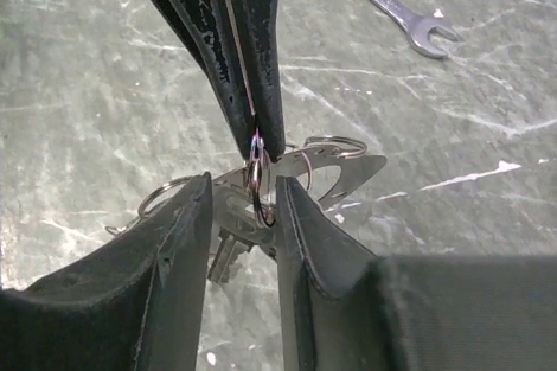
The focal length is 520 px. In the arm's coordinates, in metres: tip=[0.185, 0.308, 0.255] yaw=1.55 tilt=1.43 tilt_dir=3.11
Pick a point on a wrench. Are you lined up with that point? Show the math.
Wrench: pixel (420, 26)
Spot straight below the gripper: (220, 336)
Offset right in the image ≈ 0.188 m
Offset up in the image ≈ 0.297 m
Image right, in the arm's axes = (cos(yaw), sin(yaw)) = (cos(1.55), sin(1.55)) = (0.021, 1.000)
Image up, in the arm's axes = (-sin(yaw), cos(yaw)) = (-1.000, 0.021)
Move = offset right * image right + offset up * image up = 0.188 * (0.021, 1.000) + 0.297 * (-1.000, 0.021) = (-0.293, 0.194) m
Goal = tip + move = (0.185, 0.308) + (-0.293, 0.194) = (-0.108, 0.502) m
Length of the move = sqrt((-0.293)^2 + 0.194^2) = 0.351 m
Lined up (within 0.02 m)? 0.351 >= 0.02, so no
